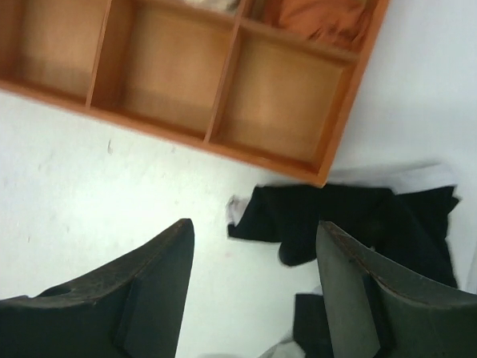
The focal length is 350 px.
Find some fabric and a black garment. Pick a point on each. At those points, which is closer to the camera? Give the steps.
Fabric: pixel (323, 16), depth ≈ 23.0 cm
Black garment: pixel (396, 223), depth ≈ 25.4 cm
Comparison: 23.0 < 25.4
Answer: fabric
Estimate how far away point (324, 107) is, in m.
0.282
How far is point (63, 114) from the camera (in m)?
0.288
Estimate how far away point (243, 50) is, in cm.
27.3
